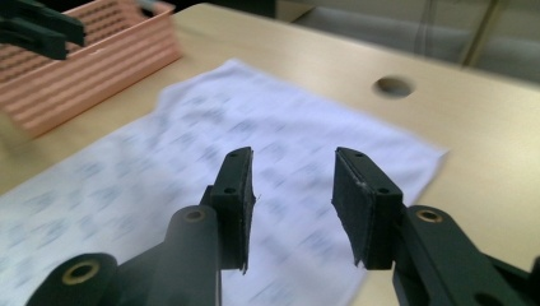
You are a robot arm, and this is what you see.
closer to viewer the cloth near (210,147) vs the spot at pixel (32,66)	cloth near (210,147)
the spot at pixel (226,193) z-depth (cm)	7.8
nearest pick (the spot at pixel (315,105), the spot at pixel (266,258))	spot at pixel (266,258)
